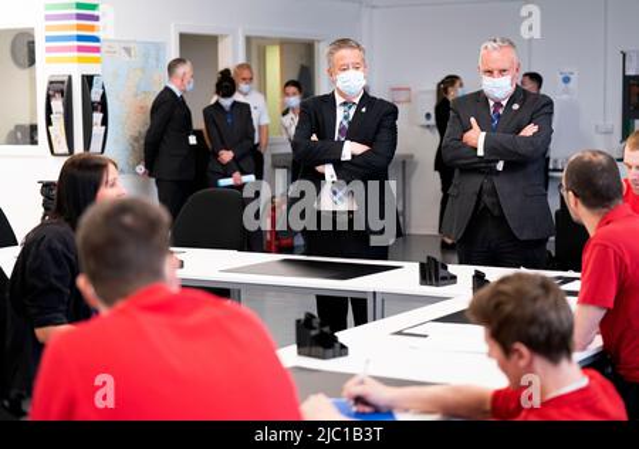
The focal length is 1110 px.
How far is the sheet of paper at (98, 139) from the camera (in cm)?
885.2
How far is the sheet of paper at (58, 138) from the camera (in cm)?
867.2
